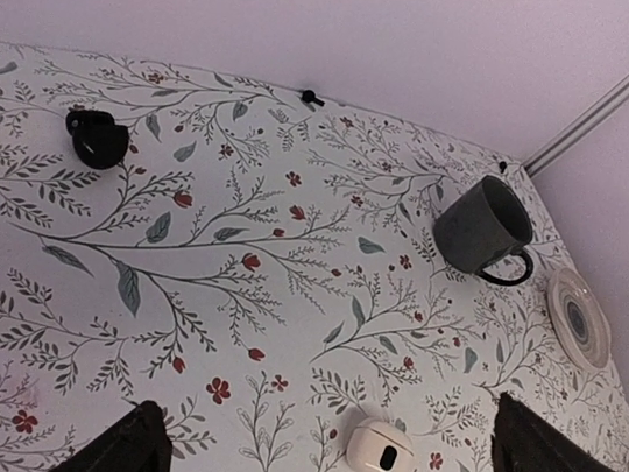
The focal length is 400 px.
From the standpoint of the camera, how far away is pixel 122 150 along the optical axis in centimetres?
27.7

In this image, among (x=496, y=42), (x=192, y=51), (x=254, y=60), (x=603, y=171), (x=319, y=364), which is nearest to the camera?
(x=319, y=364)

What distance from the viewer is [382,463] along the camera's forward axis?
24.8cm

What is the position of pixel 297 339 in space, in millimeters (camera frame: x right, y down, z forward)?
(-13, 79, 296)

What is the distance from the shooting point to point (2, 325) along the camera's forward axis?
189 millimetres

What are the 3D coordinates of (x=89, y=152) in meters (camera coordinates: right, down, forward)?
(-0.167, -0.061, 0.258)

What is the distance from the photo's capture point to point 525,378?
16.29 inches

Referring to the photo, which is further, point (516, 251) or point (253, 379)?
point (516, 251)

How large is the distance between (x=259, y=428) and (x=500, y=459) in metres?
0.194

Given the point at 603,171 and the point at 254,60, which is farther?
the point at 603,171

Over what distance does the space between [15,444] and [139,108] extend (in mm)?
286

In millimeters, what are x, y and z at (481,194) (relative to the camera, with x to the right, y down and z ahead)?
(176, -44, 392)

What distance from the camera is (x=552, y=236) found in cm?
67.0

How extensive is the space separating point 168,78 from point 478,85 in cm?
43.3

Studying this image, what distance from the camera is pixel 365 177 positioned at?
1.452 ft

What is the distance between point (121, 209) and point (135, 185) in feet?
0.082

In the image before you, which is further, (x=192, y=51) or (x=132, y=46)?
(x=192, y=51)

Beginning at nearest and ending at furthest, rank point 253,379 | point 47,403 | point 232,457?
point 47,403 → point 232,457 → point 253,379

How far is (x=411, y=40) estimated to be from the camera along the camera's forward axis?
0.429 metres

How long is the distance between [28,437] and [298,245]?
0.840ft

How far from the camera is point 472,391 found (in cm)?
35.9

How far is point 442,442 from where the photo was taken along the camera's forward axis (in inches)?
12.19

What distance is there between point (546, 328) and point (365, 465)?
0.388m
